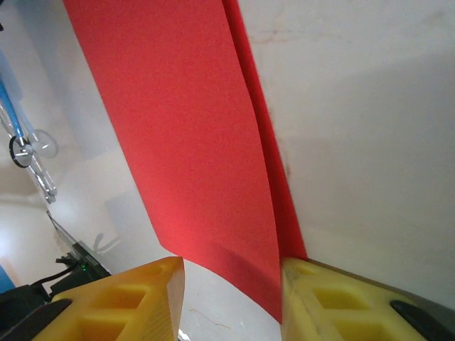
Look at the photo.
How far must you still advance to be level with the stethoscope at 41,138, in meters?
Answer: I'd say 0.229 meters.
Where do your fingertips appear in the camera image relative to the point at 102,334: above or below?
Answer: In the camera image, the fingertips are above the point at 102,334.
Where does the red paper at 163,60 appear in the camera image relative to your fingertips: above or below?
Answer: The red paper at 163,60 appears above the fingertips in the camera image.
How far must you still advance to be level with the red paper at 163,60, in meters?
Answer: I'd say 0.032 meters.
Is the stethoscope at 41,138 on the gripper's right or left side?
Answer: It's left for the stethoscope at 41,138.
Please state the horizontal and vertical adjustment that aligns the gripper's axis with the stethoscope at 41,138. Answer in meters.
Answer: It's 0.215 meters left and 0.038 meters down.
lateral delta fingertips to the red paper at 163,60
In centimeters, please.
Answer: Estimate: 2.3 centimeters left.
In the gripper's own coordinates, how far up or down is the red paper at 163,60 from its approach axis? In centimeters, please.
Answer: Move the gripper 6.3 centimeters up.
